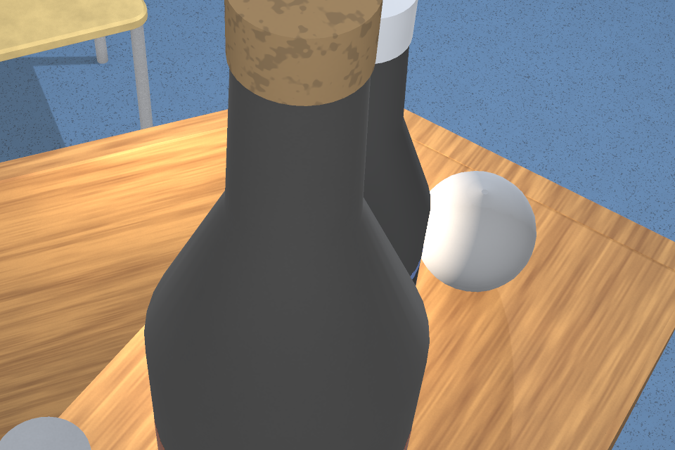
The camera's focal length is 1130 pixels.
The spot at (342, 16) has a depth from the camera of 20.7 centimetres.
Measured in 3D, the distance from the ball at (478, 231) to the spot at (342, 16) is 30.4 centimetres.
From where the picture was taken, the ball at (478, 231) is about 50.1 centimetres away.
From the viewpoint of this photo, the spot at (193, 134) is 59.7 centimetres away.
The depth of the spot at (389, 436) is 29.4 centimetres.
Relative to the camera, the spot at (242, 197) sits at a depth of 24.3 centimetres.
The distance between the lens and the spot at (219, 2) is 304.3 centimetres.
